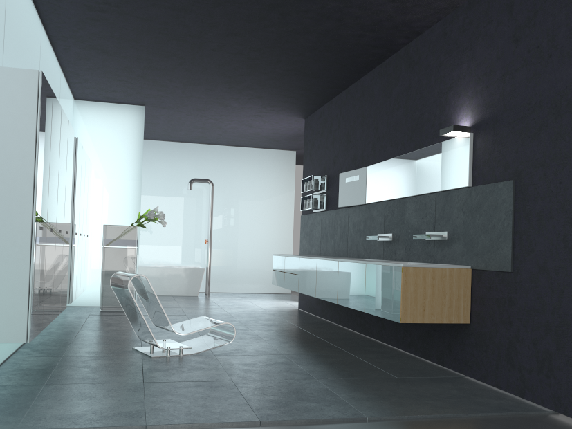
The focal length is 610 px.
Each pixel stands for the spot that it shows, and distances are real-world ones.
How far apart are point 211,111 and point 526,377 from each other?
8371 mm

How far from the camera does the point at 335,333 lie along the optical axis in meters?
8.76

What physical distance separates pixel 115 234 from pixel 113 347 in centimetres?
399

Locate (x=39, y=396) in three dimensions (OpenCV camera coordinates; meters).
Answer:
(-1.88, 1.39, 4.64)

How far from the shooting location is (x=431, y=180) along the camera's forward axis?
267 inches

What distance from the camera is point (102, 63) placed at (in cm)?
901

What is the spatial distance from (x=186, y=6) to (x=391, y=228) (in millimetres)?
3615

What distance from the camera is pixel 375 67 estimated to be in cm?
871

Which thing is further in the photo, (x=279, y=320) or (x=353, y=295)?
(x=279, y=320)

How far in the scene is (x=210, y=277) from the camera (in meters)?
14.9

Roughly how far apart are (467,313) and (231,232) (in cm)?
1035

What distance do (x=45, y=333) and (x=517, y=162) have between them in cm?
601

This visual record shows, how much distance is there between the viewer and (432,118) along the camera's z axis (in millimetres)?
6935

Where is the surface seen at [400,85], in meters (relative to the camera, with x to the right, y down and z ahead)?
(1.46, -1.64, 7.86)

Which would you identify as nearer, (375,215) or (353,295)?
(353,295)

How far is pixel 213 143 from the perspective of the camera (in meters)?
15.6

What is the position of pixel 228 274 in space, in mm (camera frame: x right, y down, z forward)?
(-1470, 1535, 15685)

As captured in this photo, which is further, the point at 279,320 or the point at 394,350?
the point at 279,320

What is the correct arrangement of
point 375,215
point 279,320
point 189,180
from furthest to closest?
point 189,180, point 279,320, point 375,215

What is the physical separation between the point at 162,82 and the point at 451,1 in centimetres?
515

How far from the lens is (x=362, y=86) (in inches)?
362

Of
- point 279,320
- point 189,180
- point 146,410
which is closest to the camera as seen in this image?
point 146,410

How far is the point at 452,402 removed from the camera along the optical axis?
4.90 meters
